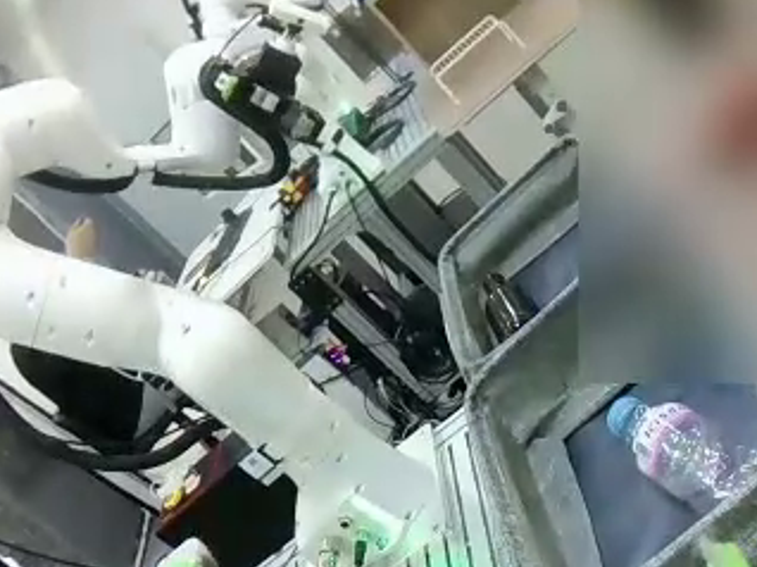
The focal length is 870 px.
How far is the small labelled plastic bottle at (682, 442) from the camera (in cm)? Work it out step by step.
True size ≈ 5.8 cm
Endpoints: (657, 482), (700, 416)
Apparent size = sqrt((700 - 657)^2 + (482 - 416)^2) = 79 px
Depth = focal length * true size / apparent size = 870 * 5.8 / 79 = 63.9 cm
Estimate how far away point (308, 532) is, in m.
1.104
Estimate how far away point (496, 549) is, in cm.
94.7
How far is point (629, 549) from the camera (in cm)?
58.5
